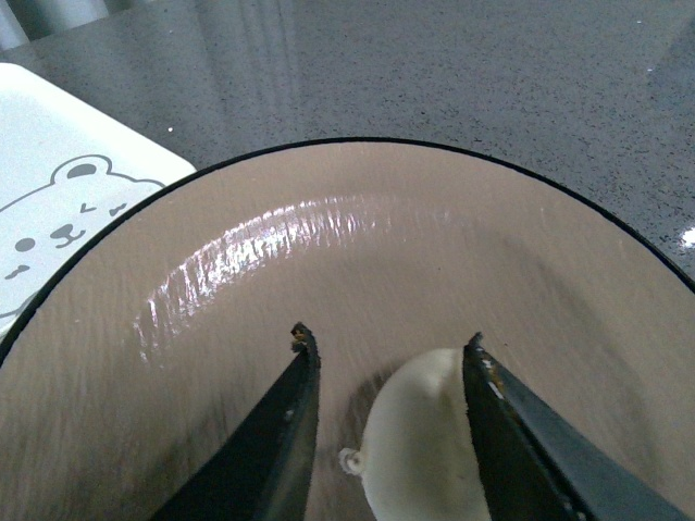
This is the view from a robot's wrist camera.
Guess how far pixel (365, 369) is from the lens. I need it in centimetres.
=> about 15.0 centimetres
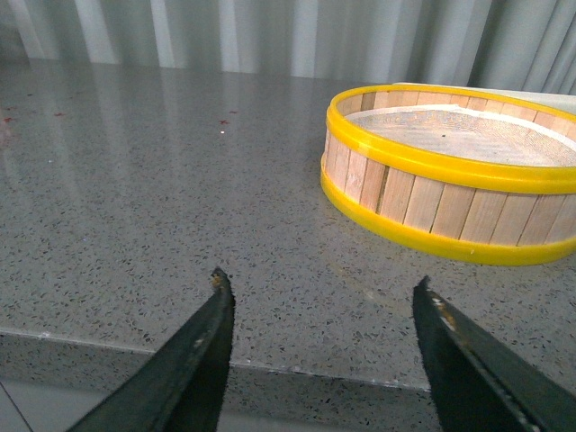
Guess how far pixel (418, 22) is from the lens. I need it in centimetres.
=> about 68.4 centimetres
